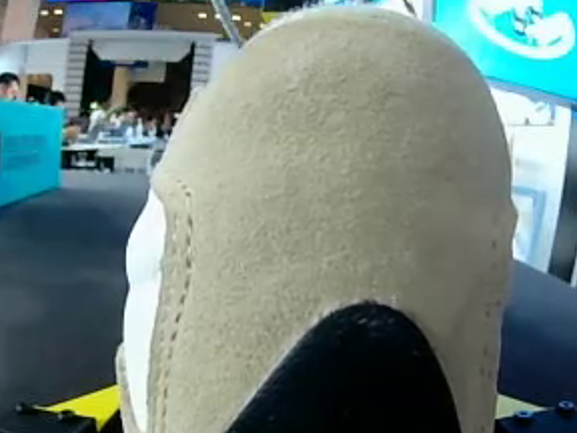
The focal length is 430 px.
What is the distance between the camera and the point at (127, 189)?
The point at (127, 189) sits about 70.1 cm away.
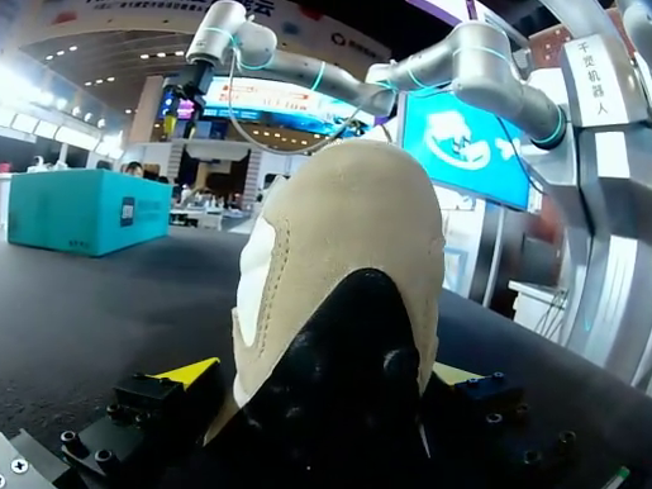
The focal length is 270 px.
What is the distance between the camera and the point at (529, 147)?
The point at (529, 147) sits about 49.8 cm away.
